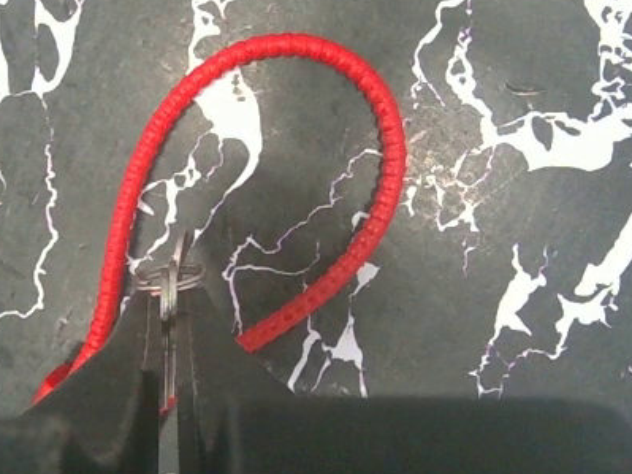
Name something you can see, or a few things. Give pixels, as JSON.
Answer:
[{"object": "thin metal key ring", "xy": [167, 281]}]

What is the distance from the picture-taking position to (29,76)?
6.60 inches

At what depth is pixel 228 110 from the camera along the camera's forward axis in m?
0.17

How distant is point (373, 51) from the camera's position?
0.17m

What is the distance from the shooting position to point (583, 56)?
0.17m

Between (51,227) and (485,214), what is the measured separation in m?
0.11

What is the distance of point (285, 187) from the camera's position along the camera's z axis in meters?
0.17

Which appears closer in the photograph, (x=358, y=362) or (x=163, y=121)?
(x=163, y=121)

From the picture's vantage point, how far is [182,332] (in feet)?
0.36

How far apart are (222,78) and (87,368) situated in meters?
0.10

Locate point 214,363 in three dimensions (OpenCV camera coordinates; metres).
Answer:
(-0.014, 0.018, 0.096)

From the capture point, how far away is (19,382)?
18.5 centimetres

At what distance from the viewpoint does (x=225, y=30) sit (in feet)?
0.55

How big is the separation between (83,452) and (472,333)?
152 mm

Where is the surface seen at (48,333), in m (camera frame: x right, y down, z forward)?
(-0.074, 0.027, 0.182)
